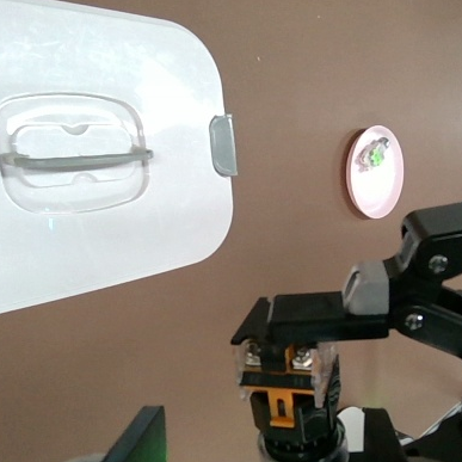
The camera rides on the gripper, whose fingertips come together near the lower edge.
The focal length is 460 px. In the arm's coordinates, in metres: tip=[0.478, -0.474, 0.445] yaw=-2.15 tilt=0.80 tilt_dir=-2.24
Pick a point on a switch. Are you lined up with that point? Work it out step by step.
Switch: pixel (289, 387)
Where the gripper would land, going straight down: (263, 442)
Offset right in the picture ≈ -0.005 m (measured in the arm's xy plane; from this camera angle, the point appears right of the landing spot)
Offset up in the picture ≈ 0.028 m
Picture right, in the arm's axes = (cos(yaw), sin(yaw)) = (cos(-2.15), sin(-2.15)) = (-0.547, -0.837)
Picture up, in the arm's axes = (-sin(yaw), cos(yaw)) = (0.837, -0.547)
Move = offset right * picture right + offset up * picture up = -0.005 * (-0.547, -0.837) + 0.028 * (0.837, -0.547) = (0.026, -0.011) m
Goal = tip + move = (0.478, -0.474) + (0.026, -0.011) = (0.504, -0.485) m
Length of the move = sqrt(0.026^2 + (-0.011)^2) = 0.028 m
Lined up (within 0.02 m)? 0.028 >= 0.02, so no
